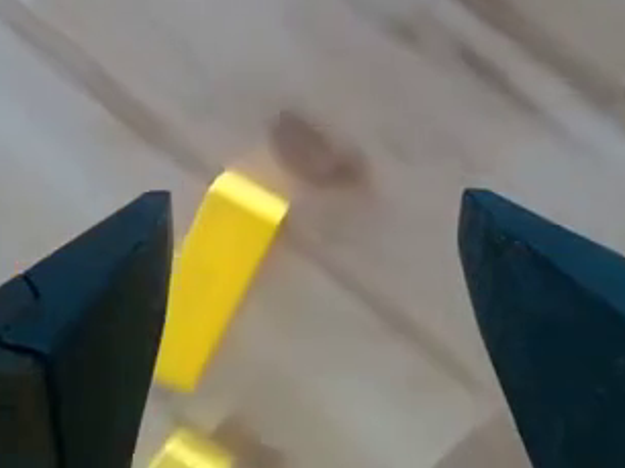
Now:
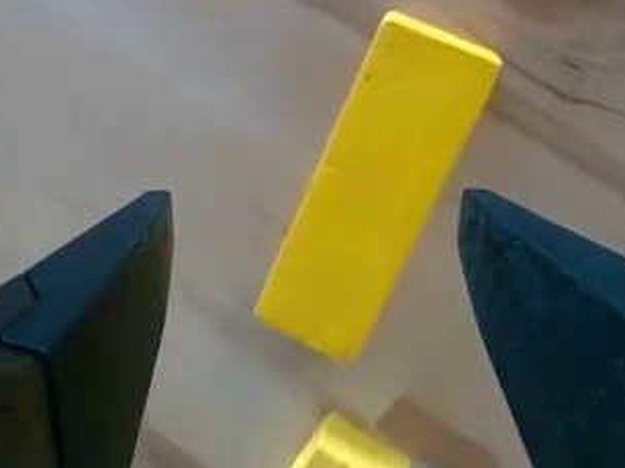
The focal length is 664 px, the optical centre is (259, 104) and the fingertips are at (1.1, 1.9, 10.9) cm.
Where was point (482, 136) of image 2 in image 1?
[278, 252]
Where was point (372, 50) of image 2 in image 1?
[211, 190]
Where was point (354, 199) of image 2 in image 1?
[191, 288]
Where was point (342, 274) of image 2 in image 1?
[183, 337]
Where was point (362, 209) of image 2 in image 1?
[195, 295]
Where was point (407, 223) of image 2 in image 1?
[222, 307]
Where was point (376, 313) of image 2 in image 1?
[205, 363]
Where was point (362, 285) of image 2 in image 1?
[196, 344]
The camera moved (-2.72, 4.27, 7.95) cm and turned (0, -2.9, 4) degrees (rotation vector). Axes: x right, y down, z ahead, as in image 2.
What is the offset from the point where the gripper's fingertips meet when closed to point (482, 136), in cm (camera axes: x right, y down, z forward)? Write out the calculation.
Same point in image 1: (278, 252)
Lens distortion: small
With the camera's turn undone = (278, 252) rotated by (0, 2.9, -4) degrees = (322, 250)
Parallax in x = 322 - 482 = -160 px
Pixels from centre = 322 - 259 = 63 px
Depth = (focal length × move right - pixels from centre × move ahead) / parallax = (664 × (-2.72) - 63 × 7.95) / (-160) = (-1806.08 - 500.85) / (-160) = -2306.93 / (-160) = 14.4 cm
Right of the camera = (x - centre x) × depth / focal length = (482 - 259) × 14.4 / 664 = 4.8 cm
Down from the camera = (y - centre y) × depth / focal length = (136 - 104) × 14.4 / 664 = 0.7 cm
Offset = (right, down, depth) - fingertips = (4.8, 0.7, 14.4) - (1.1, 1.9, 10.9) = (3.7, -1.2, 3.5) cm
Between the fingers? no
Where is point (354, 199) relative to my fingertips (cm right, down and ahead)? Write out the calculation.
Same point in image 1: (191, 288)
Lens distortion: small
With the camera's turn undone = (191, 288) rotated by (0, 2.9, -4) degrees = (238, 290)
Parallax in x = 238 - 354 = -116 px
Pixels from centre = 238 - 259 = -21 px
Depth = (focal length × move right - pixels from centre × move ahead) / parallax = (664 × (-2.72) - (-21) × 7.95) / (-116) = (-1806.08 - (-166.95)) / (-116) = -1639.13 / (-116) = 14.1 cm
Right of the camera = (x - centre x) × depth / focal length = (354 - 259) × 14.1 / 664 = 2.0 cm
Down from the camera = (y - centre y) × depth / focal length = (199 - 104) × 14.1 / 664 = 2.0 cm
Offset = (right, down, depth) - fingertips = (2.0, 2.0, 14.1) - (1.1, 1.9, 10.9) = (0.9, 0.1, 3.2) cm
Between the fingers? no
